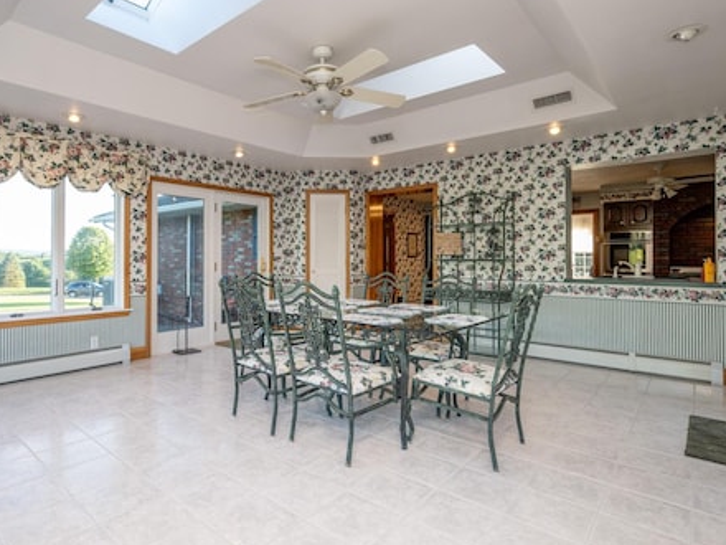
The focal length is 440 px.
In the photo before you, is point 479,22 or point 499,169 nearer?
point 479,22

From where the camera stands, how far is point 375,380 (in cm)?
280

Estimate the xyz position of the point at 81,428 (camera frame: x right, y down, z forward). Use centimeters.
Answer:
(-195, 107, 286)

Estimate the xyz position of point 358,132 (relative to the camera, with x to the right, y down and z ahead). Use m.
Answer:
(-0.09, -1.79, 5.63)

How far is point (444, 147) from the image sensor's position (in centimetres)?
535

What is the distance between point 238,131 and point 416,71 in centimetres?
200

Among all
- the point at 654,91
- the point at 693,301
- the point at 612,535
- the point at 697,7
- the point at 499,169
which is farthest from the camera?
the point at 499,169

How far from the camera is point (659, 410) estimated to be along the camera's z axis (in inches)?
148

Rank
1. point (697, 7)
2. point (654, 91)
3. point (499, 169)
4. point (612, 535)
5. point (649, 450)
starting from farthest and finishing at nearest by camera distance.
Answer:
point (499, 169) > point (654, 91) > point (649, 450) > point (697, 7) > point (612, 535)

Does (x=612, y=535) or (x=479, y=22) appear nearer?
(x=612, y=535)

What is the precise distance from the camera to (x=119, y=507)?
1.99 m

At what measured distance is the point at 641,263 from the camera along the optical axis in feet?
28.2

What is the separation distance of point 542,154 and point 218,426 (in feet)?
15.1

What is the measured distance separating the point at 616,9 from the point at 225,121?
3491 millimetres

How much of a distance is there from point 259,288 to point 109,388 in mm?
1943

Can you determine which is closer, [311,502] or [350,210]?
[311,502]

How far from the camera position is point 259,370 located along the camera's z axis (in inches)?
124

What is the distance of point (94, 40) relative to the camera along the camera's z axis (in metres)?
3.13

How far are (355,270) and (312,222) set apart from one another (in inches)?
37.6

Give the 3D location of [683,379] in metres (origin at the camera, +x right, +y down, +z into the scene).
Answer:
(3.04, 1.02, 4.77)

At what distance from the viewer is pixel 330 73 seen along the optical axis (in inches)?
116

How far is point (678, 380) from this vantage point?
472cm

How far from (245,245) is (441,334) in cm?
395
